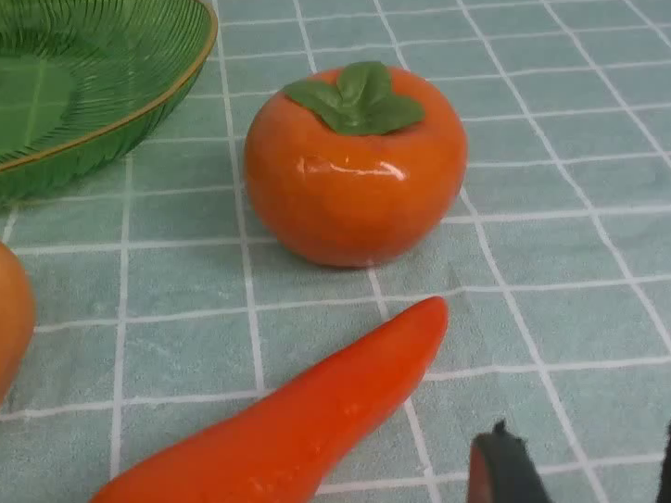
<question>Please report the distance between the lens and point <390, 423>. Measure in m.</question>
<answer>0.275</answer>
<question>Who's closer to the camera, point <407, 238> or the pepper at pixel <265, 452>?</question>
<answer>pepper at pixel <265, 452></answer>
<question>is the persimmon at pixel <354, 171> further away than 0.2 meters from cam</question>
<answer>yes</answer>
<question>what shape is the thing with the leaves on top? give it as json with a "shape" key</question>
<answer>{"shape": "round, slightly flattened"}</answer>
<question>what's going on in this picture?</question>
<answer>a shiny orange persimmon with green leaves and a long red pepper-like item sit on a green cloth with white grid lines, with a green glass dish and part of another orange item at the left and dark gripper tips at the bottom right.</answer>
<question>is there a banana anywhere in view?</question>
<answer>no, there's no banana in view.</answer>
